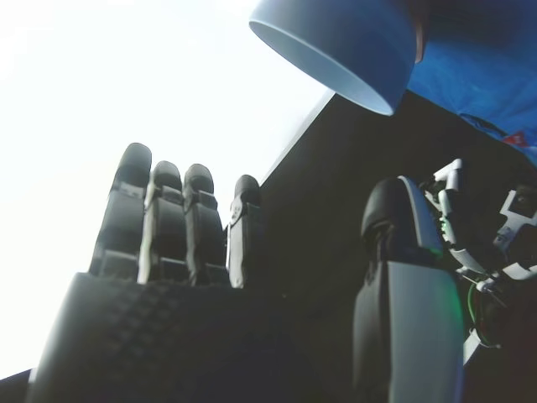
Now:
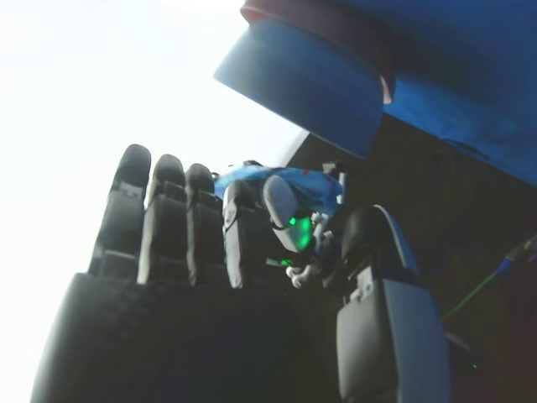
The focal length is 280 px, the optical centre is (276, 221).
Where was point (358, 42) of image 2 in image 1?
out of view
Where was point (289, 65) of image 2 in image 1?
[329, 0]
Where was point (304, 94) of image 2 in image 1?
[342, 30]
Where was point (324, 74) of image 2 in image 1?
[363, 12]
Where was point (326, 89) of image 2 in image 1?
[365, 27]
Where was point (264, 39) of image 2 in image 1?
out of view
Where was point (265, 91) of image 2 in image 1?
[303, 25]
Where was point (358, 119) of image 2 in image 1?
[393, 64]
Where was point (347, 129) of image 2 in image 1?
[382, 72]
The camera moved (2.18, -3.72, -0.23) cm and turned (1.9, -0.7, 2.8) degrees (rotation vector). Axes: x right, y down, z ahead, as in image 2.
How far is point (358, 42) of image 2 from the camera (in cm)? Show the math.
Match in image 1: out of view, so can't triangulate
Estimated depth ~ 19.9 cm
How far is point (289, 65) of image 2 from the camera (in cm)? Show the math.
Match in image 1: (329, 0)
Lens distortion: too large to triangulate
Estimated depth ~ 19.2 cm
